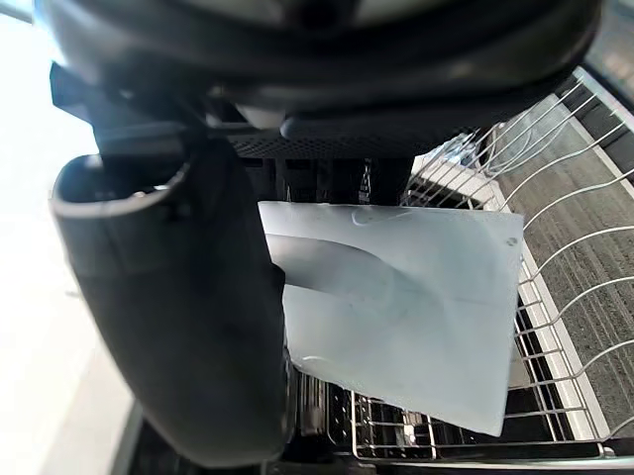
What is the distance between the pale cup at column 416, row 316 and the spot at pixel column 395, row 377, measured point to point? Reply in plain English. roughly 0.8 inches
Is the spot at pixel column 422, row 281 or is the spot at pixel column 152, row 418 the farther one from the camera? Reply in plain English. The spot at pixel column 422, row 281.
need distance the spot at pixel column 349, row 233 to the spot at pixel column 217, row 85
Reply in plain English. The distance is about 2.5 inches.
